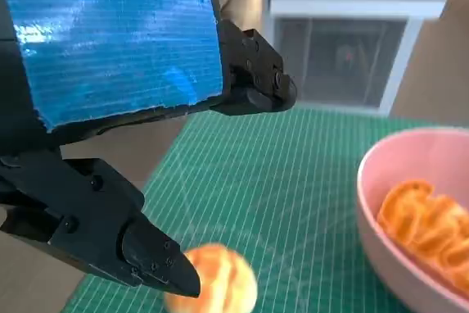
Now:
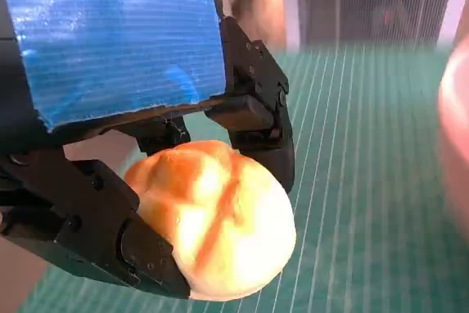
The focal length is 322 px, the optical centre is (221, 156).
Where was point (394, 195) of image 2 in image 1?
[332, 222]
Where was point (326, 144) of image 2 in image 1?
[292, 183]
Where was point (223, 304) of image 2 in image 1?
hidden
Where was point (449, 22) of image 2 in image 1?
[397, 68]
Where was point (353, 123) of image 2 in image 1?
[311, 169]
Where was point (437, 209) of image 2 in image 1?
[355, 233]
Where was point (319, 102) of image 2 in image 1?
[290, 150]
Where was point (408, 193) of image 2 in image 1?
[340, 222]
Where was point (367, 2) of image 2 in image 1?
[334, 41]
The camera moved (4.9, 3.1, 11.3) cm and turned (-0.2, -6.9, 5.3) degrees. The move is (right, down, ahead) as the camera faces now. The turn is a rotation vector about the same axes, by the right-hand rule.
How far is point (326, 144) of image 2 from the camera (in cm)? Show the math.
Same point in image 1: (292, 183)
Lens distortion: small
With the camera's turn undone = (292, 183) rotated by (0.2, 6.9, -5.3) degrees = (336, 174)
Shift in y = 174 − 144 = 30 px
Pixels from centre = 174 − 156 = 18 px
Depth = (focal length × move down − pixels from centre × move ahead) / shift = (322 × 3.1 − 18 × 11.3) / 30 = (998.2 − 203.4) / 30 = 794.8 / 30 = 26.5 cm
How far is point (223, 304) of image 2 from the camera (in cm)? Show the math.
Same point in image 1: hidden, so can't triangulate
Estimated depth ≈ 18.6 cm
